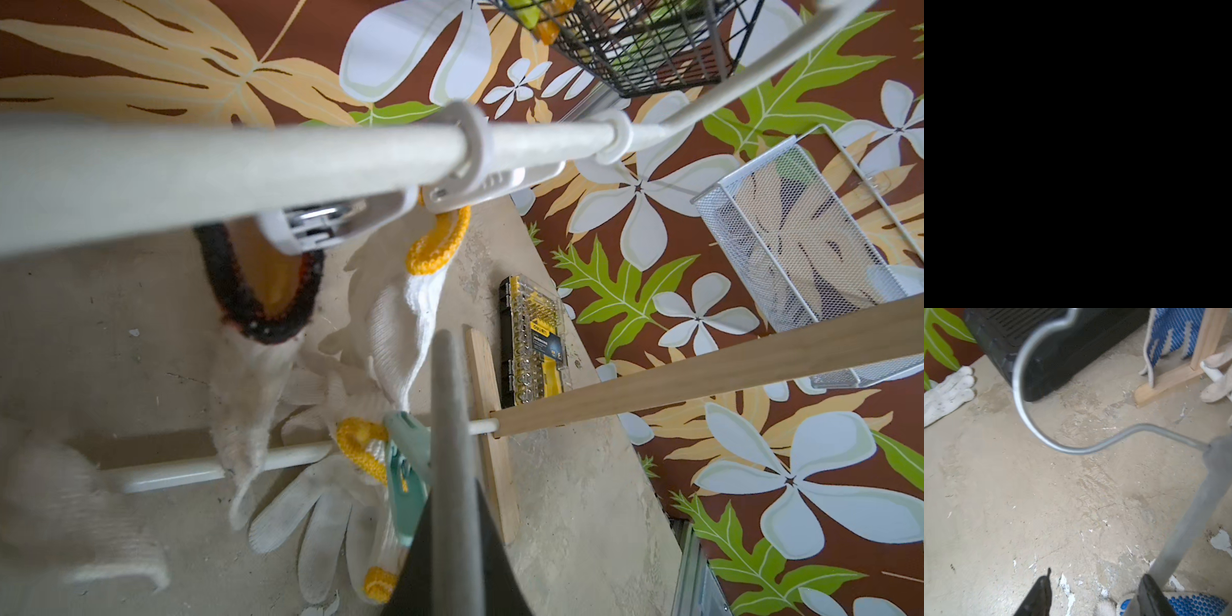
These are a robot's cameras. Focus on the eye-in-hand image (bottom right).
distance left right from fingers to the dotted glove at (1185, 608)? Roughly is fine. right 8 cm
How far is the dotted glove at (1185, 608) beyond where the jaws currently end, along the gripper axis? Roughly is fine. 6 cm
